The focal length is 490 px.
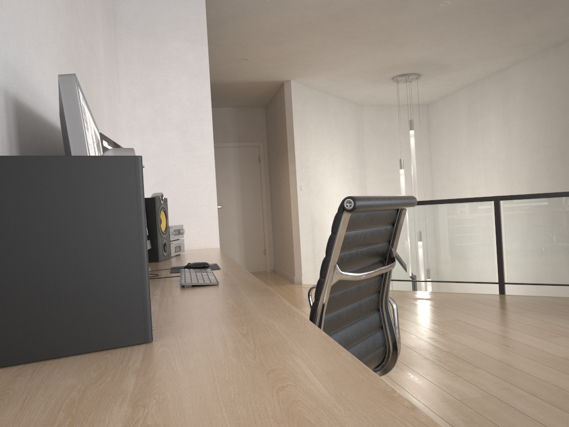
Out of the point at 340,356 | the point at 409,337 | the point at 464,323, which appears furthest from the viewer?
the point at 464,323

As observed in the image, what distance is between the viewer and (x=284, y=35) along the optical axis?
4.85 m

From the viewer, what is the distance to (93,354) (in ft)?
2.65

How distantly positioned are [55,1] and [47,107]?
16.7 inches

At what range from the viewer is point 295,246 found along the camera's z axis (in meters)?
6.57

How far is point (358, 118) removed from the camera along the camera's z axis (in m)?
8.25

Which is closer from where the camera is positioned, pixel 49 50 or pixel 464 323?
pixel 49 50

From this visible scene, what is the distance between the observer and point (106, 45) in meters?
2.81

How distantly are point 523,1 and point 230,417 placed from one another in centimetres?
488

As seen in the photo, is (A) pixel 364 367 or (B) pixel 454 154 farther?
(B) pixel 454 154

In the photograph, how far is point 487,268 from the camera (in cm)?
509

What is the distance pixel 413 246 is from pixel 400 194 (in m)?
3.15

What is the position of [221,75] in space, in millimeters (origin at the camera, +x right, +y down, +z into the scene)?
(-784, -1709, 6124)

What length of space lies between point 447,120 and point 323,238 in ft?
9.84

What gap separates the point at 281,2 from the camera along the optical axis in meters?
4.09

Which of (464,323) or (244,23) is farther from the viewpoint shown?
(244,23)

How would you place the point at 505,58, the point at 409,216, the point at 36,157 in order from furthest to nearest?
the point at 505,58 > the point at 409,216 > the point at 36,157

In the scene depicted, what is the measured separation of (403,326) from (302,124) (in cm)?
356

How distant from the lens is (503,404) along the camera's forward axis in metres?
2.32

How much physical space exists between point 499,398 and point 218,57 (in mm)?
4367

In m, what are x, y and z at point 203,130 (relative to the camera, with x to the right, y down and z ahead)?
(-0.55, -0.56, 3.33)

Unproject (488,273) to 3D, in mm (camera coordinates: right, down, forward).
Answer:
(2107, 616, 5085)

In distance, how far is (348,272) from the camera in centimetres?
126
